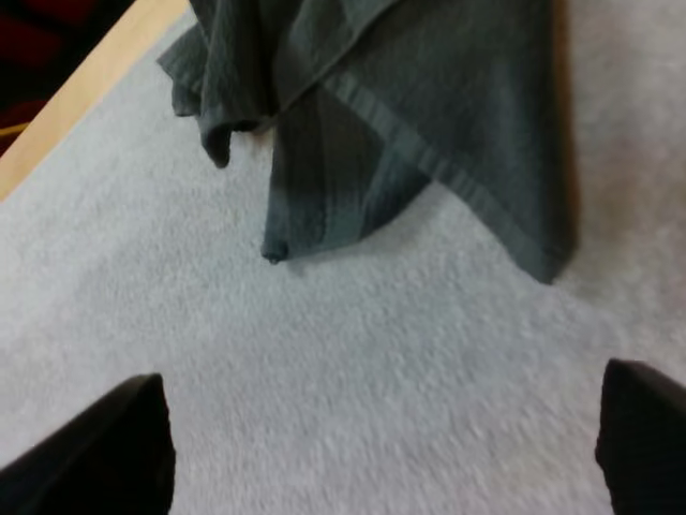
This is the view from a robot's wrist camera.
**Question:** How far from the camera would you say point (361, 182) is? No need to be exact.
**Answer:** Its depth is about 34 cm.

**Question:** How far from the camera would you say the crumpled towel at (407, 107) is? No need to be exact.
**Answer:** Its depth is about 31 cm.

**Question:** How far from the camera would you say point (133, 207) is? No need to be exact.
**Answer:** Its depth is about 50 cm.

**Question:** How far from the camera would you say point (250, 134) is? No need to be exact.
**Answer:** Its depth is about 42 cm.

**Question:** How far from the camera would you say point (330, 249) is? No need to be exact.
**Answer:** Its depth is about 36 cm.

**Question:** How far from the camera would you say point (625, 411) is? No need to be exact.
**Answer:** Its depth is about 10 cm.

